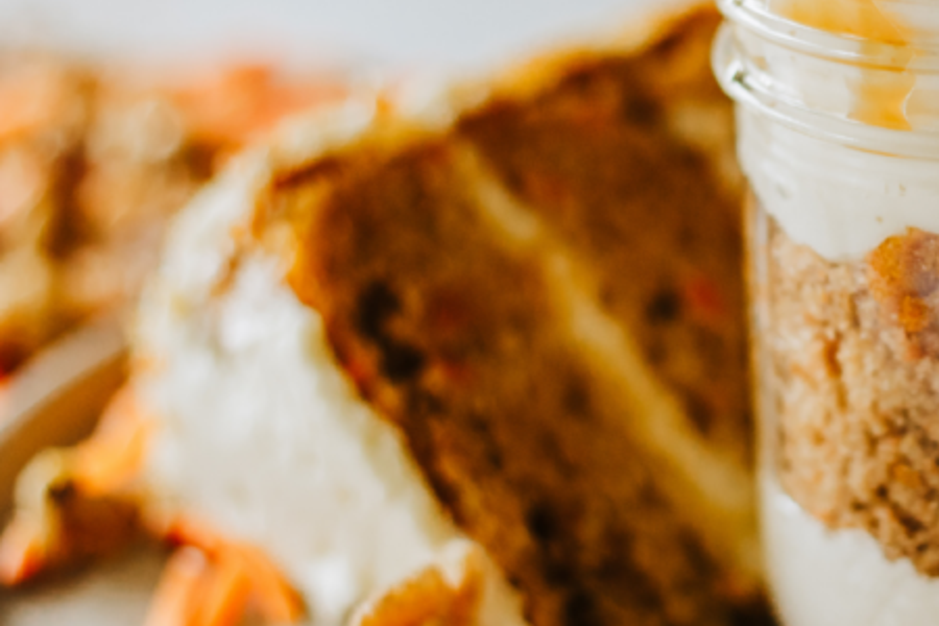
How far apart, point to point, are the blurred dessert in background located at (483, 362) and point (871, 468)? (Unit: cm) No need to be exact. roughly 7 centimeters
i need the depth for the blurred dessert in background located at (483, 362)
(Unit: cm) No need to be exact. 39 centimeters or so.
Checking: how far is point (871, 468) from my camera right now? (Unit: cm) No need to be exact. 34 centimeters, roughly.
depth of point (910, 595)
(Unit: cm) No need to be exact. It's roughly 34 centimeters from the lens.
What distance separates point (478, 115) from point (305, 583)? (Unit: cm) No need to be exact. Best guess: 7 centimeters.
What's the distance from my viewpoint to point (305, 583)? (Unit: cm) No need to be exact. Depth: 38 centimeters.
